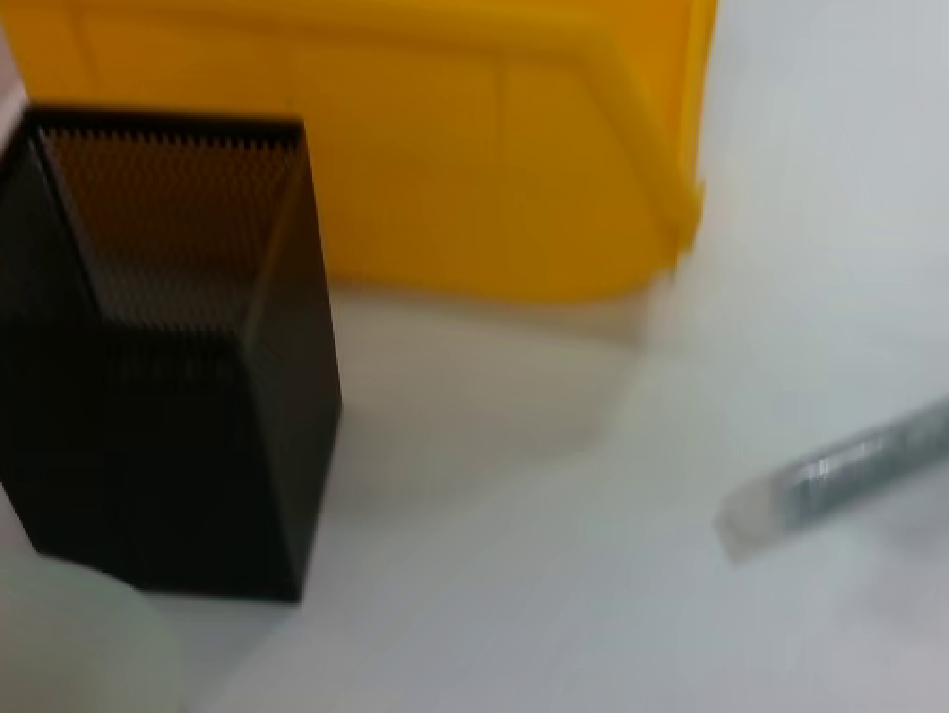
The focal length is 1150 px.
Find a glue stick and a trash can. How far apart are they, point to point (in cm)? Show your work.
Glue stick: at (902, 452), depth ≈ 34.8 cm
Trash can: at (373, 74), depth ≈ 32.8 cm
Offset in the image plane ≈ 19.2 cm
Depth offset = 34.8 - 32.8 = 2.0 cm
Straight-line distance = √(offset in the image plane² + depth offset²) = √(19.2² + 2.0²) = 19.3 cm
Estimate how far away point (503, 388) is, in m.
0.376
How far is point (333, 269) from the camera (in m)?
0.401
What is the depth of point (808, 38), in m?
0.513
